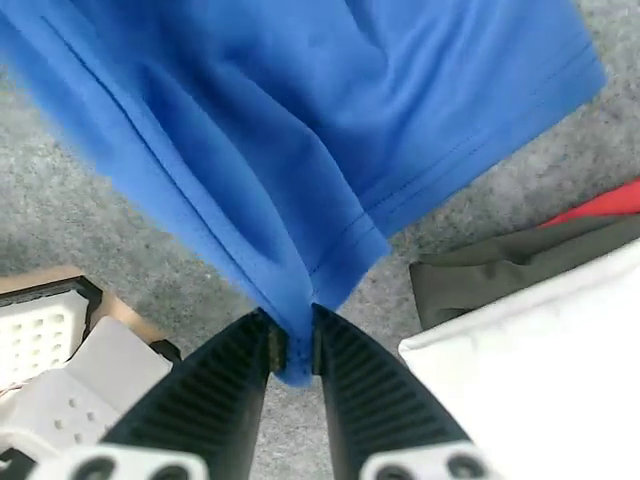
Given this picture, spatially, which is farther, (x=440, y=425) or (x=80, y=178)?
(x=80, y=178)

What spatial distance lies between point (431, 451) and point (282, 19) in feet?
0.522

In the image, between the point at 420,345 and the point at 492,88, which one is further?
the point at 420,345

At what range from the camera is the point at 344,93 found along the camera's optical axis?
0.607 feet

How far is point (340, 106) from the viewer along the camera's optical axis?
7.35 inches

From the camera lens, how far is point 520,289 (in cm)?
21.0

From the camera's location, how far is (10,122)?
0.200 m

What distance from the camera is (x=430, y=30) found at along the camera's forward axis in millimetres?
178

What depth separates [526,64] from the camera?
18.7 cm

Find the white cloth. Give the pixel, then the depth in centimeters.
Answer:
(540,400), 20.9 centimeters

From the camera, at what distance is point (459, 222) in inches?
9.19

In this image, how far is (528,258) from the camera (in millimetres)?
216

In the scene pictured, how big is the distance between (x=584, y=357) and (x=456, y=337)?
0.057 m

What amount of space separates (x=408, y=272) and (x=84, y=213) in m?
0.165

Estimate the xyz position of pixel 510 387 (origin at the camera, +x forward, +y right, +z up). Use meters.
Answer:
(0.208, 0.083, -0.068)

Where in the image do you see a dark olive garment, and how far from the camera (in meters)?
(480, 275), 0.215 meters

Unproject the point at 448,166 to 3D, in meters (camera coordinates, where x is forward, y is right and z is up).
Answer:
(0.200, 0.053, 0.033)

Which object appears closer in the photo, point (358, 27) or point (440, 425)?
point (440, 425)

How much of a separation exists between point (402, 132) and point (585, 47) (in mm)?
83
